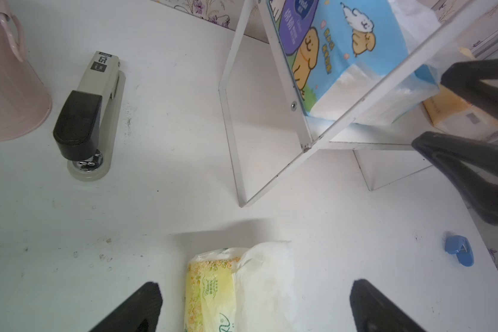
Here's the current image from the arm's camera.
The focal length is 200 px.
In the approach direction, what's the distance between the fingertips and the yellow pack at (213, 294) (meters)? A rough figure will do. 0.06
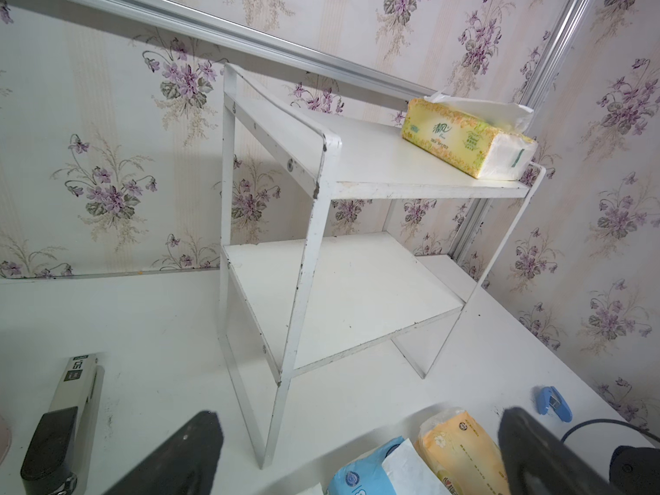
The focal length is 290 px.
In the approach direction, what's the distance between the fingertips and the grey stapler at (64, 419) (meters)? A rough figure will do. 0.12
